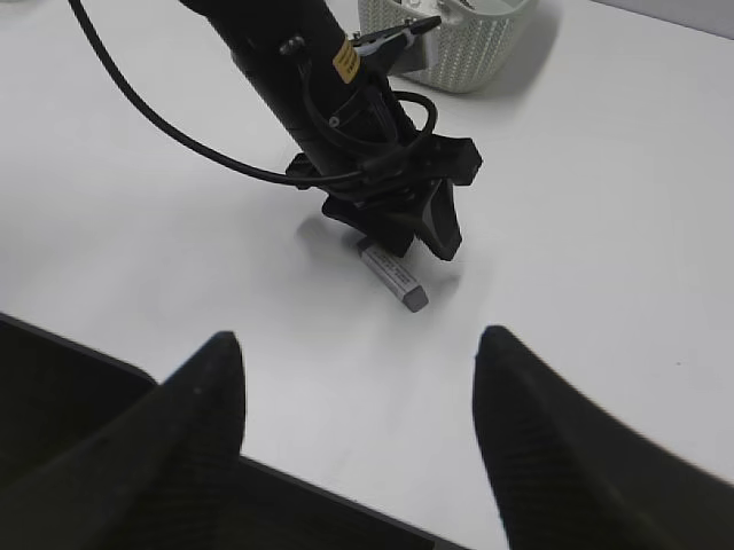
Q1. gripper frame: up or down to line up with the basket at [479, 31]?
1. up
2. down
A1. 1. up

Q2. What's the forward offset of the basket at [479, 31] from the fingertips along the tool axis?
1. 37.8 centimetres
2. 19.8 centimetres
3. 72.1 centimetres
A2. 1. 37.8 centimetres

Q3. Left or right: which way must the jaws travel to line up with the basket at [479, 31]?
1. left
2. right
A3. 2. right

